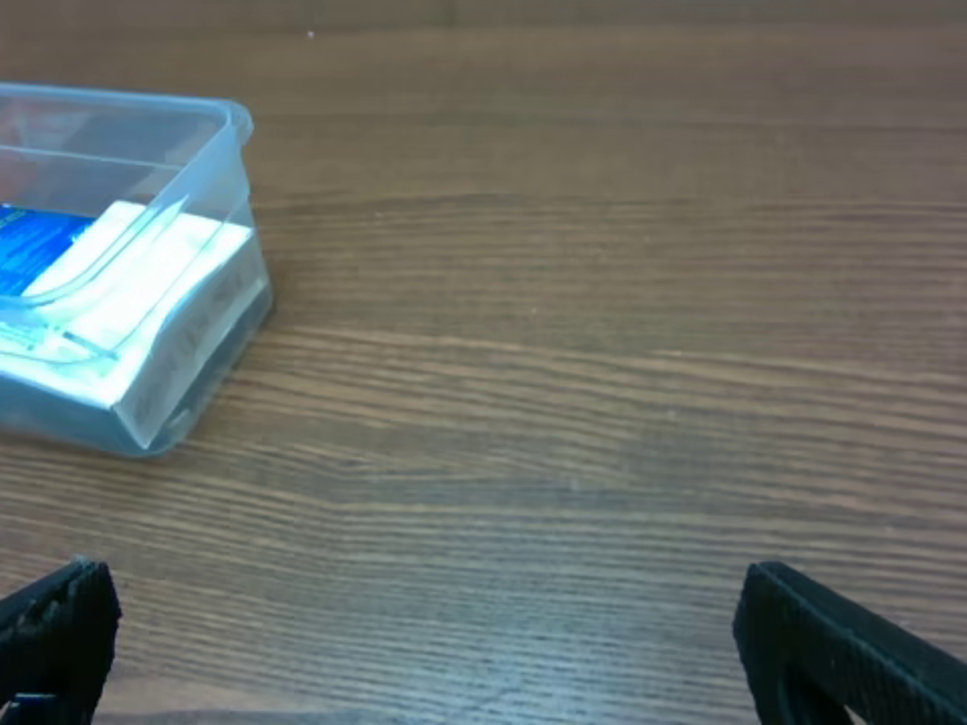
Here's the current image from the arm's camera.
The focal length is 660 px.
1. Is the container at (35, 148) within a radius of 59 centimeters around the gripper fingertips?
Yes.
